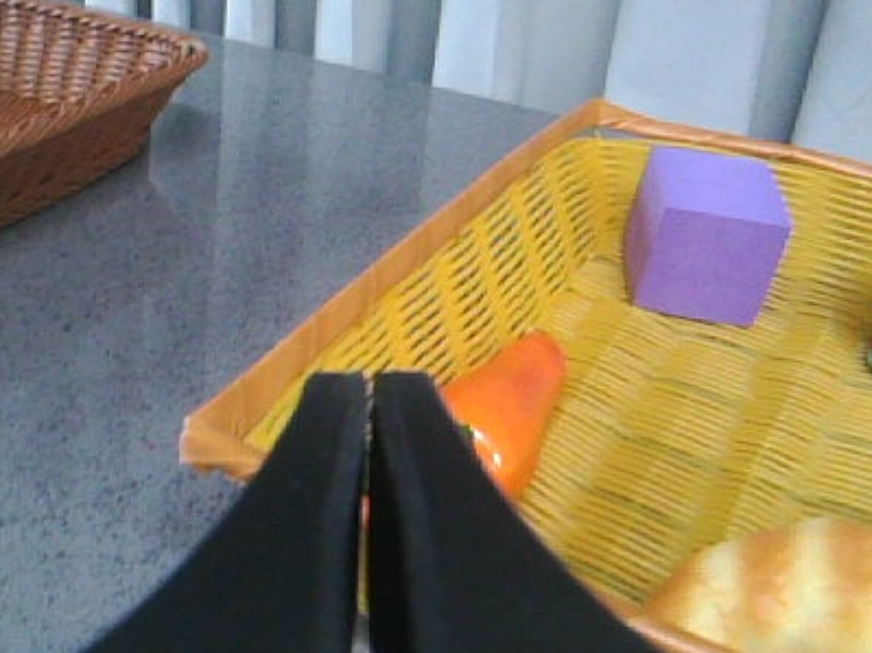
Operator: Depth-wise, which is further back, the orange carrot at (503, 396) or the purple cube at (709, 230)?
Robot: Measured from the camera, the farther of the orange carrot at (503, 396) and the purple cube at (709, 230) is the purple cube.
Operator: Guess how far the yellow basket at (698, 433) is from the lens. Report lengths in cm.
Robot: The depth of the yellow basket at (698, 433) is 43.7 cm.
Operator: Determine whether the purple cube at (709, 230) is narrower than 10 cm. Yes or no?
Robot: Yes
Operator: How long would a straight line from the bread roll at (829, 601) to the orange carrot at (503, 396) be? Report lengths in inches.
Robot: The distance of the bread roll at (829, 601) from the orange carrot at (503, 396) is about 4.9 in.
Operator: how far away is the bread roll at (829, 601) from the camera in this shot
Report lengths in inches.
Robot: From the viewpoint of this photo, the bread roll at (829, 601) is 11.6 in away.
